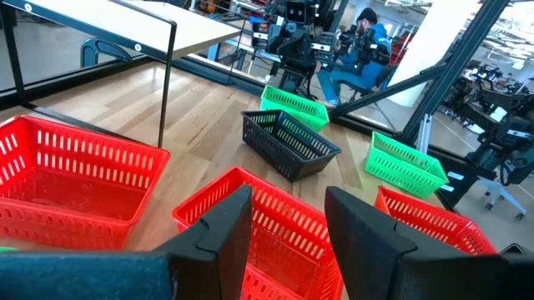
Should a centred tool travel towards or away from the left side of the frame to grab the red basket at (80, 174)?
towards
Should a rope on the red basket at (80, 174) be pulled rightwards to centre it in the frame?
yes
